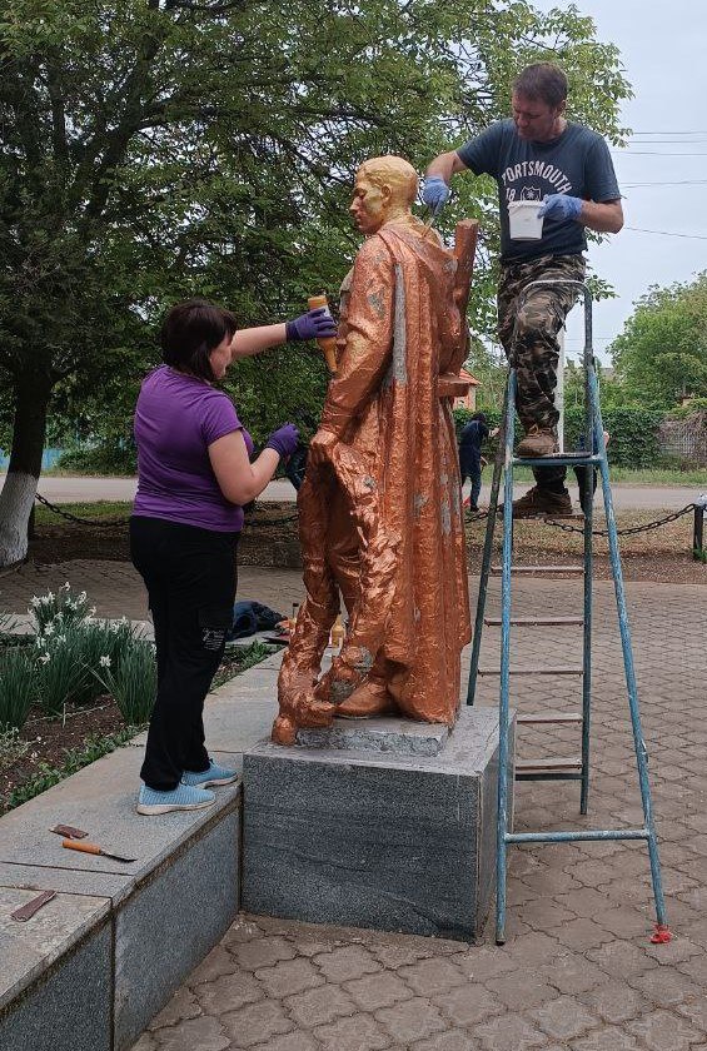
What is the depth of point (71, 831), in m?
3.035
